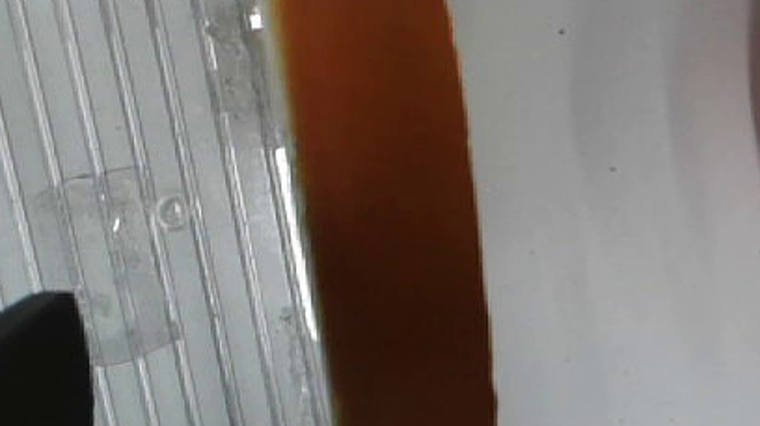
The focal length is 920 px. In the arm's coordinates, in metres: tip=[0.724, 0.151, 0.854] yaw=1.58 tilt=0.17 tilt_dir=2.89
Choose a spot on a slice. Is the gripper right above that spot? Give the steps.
Slice: pixel (393, 263)
Going straight down, the gripper lands at: (454, 351)
Gap right in the image ≈ -0.008 m
Gap up in the image ≈ 0.017 m
Image right, in the arm's axes = (cos(yaw), sin(yaw)) = (cos(1.58), sin(1.58)) = (-0.009, 1.000)
Image up, in the arm's axes = (-sin(yaw), cos(yaw)) = (-1.000, -0.009)
Move = gap right * image right + gap up * image up = -0.008 * (-0.009, 1.000) + 0.017 * (-1.000, -0.009) = (-0.017, -0.008) m
Goal = tip + move = (0.724, 0.151) + (-0.017, -0.008) = (0.707, 0.143) m
Length of the move = sqrt((-0.017)^2 + (-0.008)^2) = 0.019 m
Lined up (within 0.02 m)? 0.019 < 0.02, so yes
